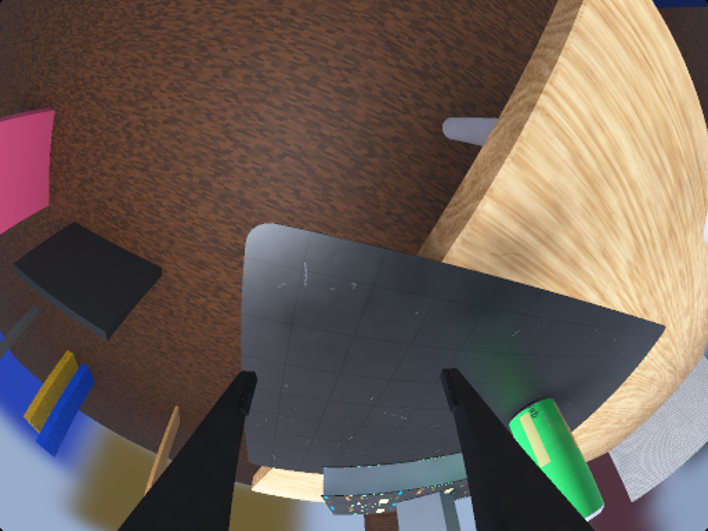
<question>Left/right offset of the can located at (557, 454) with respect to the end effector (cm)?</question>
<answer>Right: 17.2 centimeters</answer>
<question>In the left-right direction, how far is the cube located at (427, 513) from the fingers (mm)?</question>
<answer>Right: 85 millimeters</answer>
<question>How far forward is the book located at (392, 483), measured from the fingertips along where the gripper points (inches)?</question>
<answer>0.2 inches</answer>
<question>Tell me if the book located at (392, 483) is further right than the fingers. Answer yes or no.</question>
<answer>Yes</answer>
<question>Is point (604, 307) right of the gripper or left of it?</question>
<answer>Right</answer>
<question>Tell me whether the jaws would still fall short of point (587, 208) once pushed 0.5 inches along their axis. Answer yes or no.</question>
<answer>Yes</answer>
